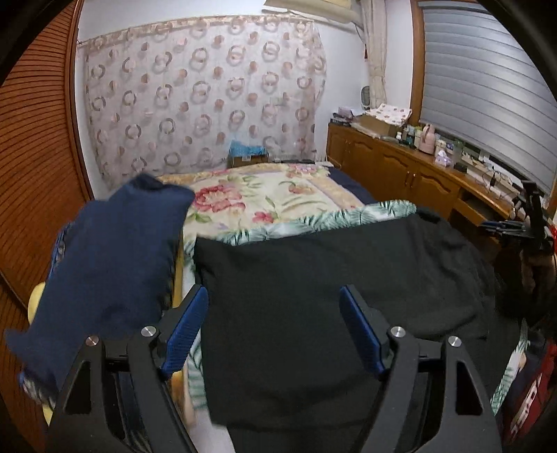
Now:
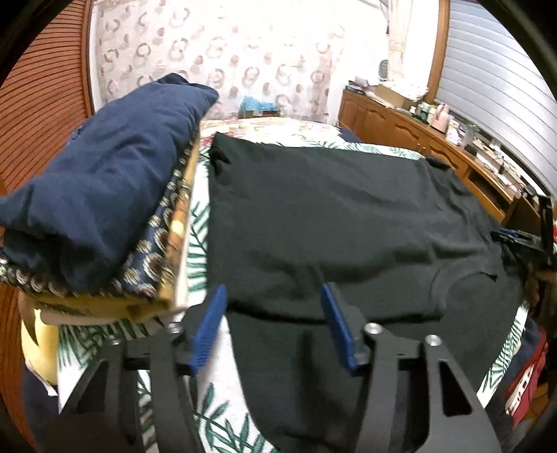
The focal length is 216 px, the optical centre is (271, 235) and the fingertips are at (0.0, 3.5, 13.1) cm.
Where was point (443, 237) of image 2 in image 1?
[431, 321]
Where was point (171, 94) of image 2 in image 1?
[147, 207]
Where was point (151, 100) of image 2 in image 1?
[128, 217]
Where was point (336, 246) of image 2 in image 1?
[321, 368]
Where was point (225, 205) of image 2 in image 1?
[214, 330]
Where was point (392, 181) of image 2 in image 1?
[381, 262]
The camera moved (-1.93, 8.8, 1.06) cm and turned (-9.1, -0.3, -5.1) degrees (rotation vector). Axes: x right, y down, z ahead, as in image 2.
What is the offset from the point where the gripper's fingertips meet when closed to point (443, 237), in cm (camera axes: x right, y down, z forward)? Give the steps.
Match in image 1: (431, 321)
Lens distortion: too large to triangulate
Estimated depth ≈ 20.3 cm
Right of the camera ≈ 21.1 cm
Down from the camera ≈ 0.3 cm
Offset = (right, down, depth) - fingertips = (21.1, 0.3, 20.3) - (0.0, 3.5, 13.1) = (21.1, -3.2, 7.2) cm
Between the fingers? no
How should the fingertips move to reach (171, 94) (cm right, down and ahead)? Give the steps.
Match in image 1: (147, 207)
Lens distortion: too large to triangulate
Estimated depth ≈ 17.2 cm
Right of the camera ≈ -10.5 cm
Down from the camera ≈ -14.7 cm
Offset = (right, down, depth) - fingertips = (-10.5, -14.7, 17.2) - (0.0, 3.5, 13.1) = (-10.5, -18.2, 4.1) cm
Between the fingers? no
